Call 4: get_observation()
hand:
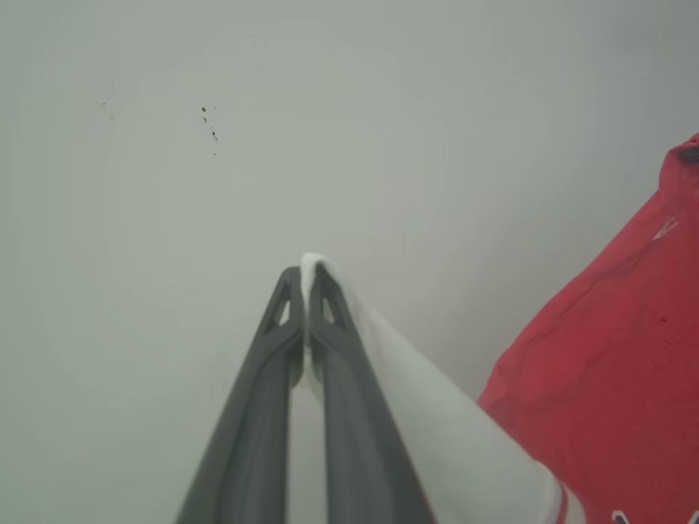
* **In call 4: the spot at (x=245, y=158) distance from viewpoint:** 41.5 centimetres
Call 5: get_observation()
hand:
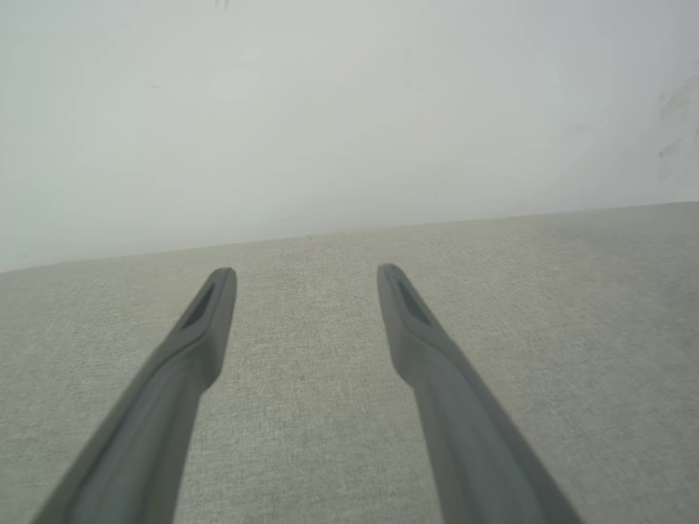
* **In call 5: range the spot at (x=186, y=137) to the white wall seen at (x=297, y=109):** 16.2 centimetres
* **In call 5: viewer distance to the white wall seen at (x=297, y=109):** 48.6 centimetres
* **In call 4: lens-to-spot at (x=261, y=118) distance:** 41.5 centimetres
